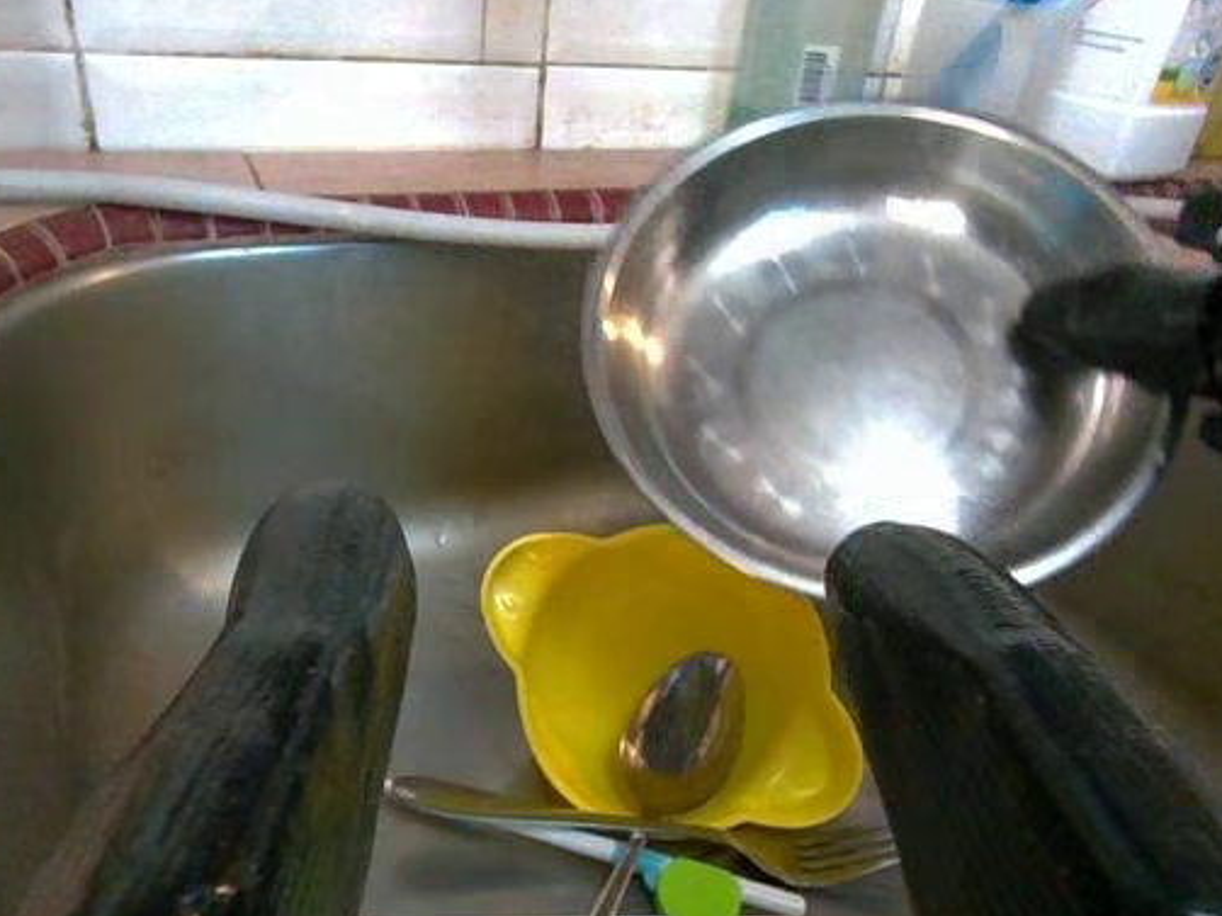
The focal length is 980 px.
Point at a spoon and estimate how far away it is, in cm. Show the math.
Position in the image: (679, 751)
Edge pixels: (644, 814), (727, 658)
Apparent span = √((727 - 644)² + (814 - 658)²) = 177 px
Real span ≈ 6.0 cm
Depth = focal length × real span / apparent span = 980 × 6.0 / 177 = 33.2 cm
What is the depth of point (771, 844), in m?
0.324
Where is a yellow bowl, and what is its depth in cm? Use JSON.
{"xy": [591, 618], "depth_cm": 34.1}
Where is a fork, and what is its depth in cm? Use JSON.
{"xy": [812, 856], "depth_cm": 32.7}
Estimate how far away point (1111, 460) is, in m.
0.265
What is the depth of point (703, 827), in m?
0.324
